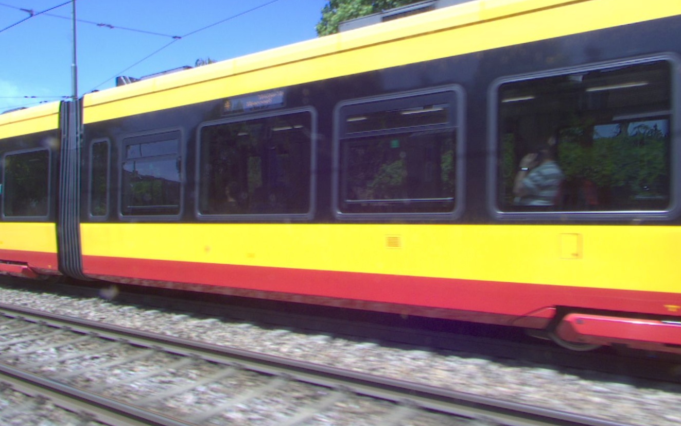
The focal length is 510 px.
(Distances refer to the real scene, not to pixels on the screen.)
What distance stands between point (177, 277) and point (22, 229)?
4598 mm

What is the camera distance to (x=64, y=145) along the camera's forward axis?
9092mm

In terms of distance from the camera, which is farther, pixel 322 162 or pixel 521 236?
pixel 322 162

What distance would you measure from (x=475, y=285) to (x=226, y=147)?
3.67 metres

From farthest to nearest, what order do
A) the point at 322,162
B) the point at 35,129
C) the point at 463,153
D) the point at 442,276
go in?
1. the point at 35,129
2. the point at 322,162
3. the point at 463,153
4. the point at 442,276

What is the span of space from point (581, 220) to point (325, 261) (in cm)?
275

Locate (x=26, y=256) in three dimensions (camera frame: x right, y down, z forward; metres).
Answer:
(-5.93, 0.80, 9.84)

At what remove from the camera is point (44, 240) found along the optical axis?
30.9 feet

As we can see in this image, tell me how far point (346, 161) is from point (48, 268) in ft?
22.4

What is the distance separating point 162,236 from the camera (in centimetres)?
744

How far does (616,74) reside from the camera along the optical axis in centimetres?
405

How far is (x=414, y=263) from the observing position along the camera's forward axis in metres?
5.12

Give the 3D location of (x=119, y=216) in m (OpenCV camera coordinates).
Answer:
(-3.43, 0.04, 8.03)

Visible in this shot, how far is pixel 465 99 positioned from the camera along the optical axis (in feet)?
16.0

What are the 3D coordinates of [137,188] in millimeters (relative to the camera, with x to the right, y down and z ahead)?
(-3012, -355, 7675)

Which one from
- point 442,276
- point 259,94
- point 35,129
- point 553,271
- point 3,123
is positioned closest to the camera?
point 553,271

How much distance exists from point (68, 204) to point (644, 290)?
8.56 meters

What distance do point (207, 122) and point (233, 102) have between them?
1.77ft

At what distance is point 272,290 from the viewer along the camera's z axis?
20.5 feet

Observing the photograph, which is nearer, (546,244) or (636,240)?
(636,240)

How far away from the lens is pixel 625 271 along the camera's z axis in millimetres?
4060

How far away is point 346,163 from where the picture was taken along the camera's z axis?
5.60 m

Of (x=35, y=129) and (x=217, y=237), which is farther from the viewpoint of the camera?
(x=35, y=129)
